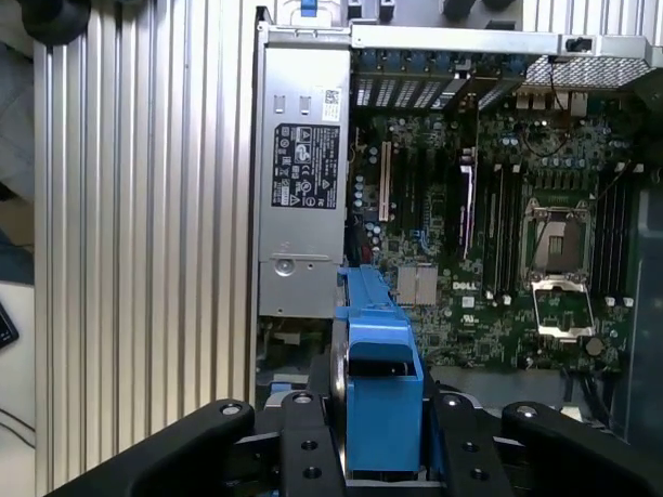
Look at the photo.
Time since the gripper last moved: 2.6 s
**Where along the depth axis is the blue carrier at pixel <378, 364>, counting from the camera (m)?**
0.123 m

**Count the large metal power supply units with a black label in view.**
One

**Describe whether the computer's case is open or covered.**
The case is open, with the circuit board exposed.

**Estimate how far from the lens pixel <574, 18> is. Use m.**
0.476 m

**Any idea how far the blue carrier at pixel <378, 364> is from pixel <574, 18> (m)?**
0.528 m

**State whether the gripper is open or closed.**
The gripper is closed around a blue object.

**Next, the distance between pixel <426, 114> and pixel <548, 297>. Use m.**
0.249 m

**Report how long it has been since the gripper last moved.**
2.6 s

